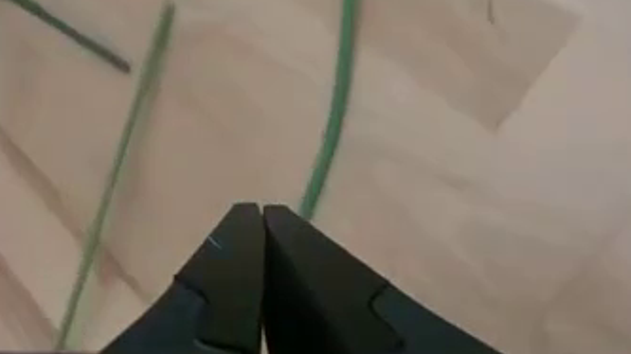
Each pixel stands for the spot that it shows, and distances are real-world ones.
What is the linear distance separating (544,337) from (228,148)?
0.444ft

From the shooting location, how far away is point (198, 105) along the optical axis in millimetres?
272

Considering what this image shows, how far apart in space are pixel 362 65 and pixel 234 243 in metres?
0.174

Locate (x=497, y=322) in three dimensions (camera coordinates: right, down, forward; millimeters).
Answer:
(59, 48, 223)

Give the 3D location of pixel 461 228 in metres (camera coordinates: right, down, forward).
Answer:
(0.050, 0.017, 0.230)

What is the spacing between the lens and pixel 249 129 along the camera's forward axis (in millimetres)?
261

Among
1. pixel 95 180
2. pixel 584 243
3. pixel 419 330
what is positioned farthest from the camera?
pixel 95 180

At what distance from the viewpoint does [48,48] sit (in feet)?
1.009

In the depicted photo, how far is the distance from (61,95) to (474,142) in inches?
7.93

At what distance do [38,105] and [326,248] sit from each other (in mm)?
267

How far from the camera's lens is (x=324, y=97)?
25.2 centimetres

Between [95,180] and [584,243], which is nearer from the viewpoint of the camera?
[584,243]

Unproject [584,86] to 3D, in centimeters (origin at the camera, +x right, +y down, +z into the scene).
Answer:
(8.9, -3.1, 22.2)

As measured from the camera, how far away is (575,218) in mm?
219

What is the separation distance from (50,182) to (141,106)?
6.5cm

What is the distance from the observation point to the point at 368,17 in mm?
249

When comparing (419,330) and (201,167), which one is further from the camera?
(201,167)

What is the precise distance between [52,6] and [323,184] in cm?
18.6

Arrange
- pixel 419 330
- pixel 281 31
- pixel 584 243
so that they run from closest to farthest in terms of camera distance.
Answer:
pixel 419 330 < pixel 584 243 < pixel 281 31

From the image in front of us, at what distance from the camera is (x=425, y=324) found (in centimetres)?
6.9

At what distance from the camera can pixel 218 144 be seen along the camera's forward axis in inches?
10.45

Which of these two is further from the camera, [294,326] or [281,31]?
[281,31]

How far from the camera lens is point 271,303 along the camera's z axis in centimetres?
9.2
